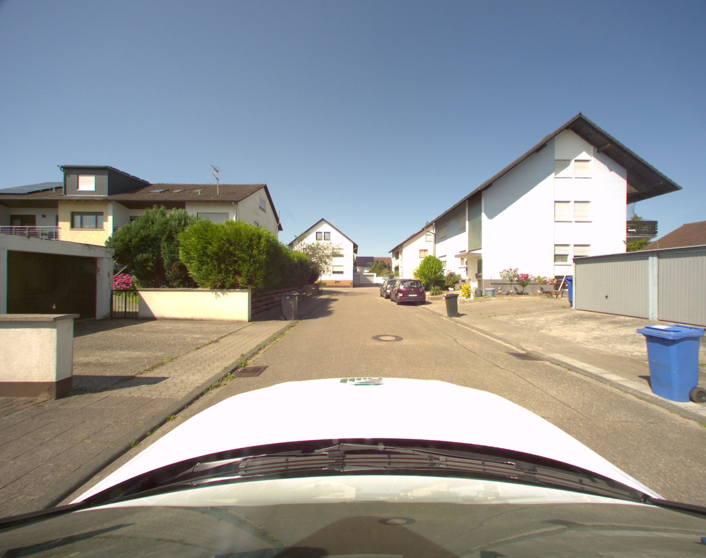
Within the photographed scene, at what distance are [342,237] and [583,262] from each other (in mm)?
36430

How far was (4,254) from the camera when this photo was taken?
21.5 ft

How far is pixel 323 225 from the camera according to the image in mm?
44314

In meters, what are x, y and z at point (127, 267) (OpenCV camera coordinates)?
(-9.69, -0.41, 11.08)

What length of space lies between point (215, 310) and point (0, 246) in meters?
5.07

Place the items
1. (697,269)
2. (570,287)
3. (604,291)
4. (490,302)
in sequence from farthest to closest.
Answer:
(490,302), (570,287), (604,291), (697,269)

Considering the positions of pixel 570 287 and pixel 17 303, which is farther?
pixel 570 287

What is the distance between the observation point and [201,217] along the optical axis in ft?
36.2

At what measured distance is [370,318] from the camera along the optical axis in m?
10.1

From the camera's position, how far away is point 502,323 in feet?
30.0

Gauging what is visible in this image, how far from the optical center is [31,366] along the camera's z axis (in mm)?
3294

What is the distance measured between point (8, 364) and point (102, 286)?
7432mm

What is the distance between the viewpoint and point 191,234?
953 centimetres

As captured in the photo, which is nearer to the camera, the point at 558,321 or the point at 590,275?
the point at 558,321

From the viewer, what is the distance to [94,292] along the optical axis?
9.07 metres

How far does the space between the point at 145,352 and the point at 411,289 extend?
42.7 ft

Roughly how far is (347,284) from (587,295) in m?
35.9

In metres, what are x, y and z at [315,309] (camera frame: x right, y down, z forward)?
(-2.22, 1.63, 13.74)

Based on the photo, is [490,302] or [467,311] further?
[490,302]

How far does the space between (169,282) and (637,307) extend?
17.0m

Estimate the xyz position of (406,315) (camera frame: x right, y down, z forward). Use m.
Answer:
(2.04, 1.60, 11.14)

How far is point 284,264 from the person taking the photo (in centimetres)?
1266

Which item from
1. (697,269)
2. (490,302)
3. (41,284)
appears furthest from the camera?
(490,302)
